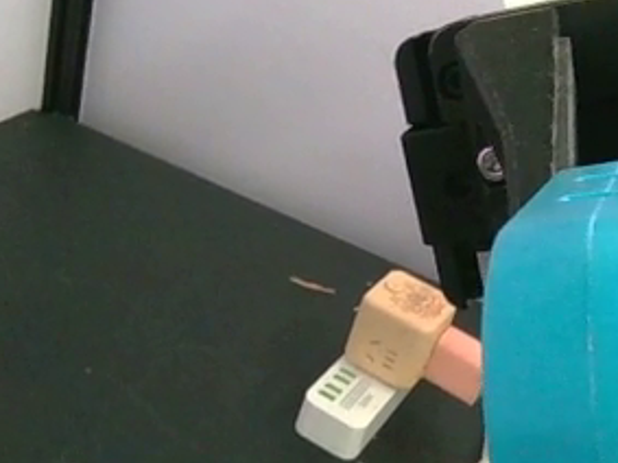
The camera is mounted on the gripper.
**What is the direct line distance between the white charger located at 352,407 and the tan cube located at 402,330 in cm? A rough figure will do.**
6 centimetres

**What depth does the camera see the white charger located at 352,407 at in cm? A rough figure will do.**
59 centimetres

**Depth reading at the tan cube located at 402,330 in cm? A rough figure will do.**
59 centimetres

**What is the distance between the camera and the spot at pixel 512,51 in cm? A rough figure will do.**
15 centimetres

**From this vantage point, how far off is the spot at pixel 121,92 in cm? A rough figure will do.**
93 centimetres

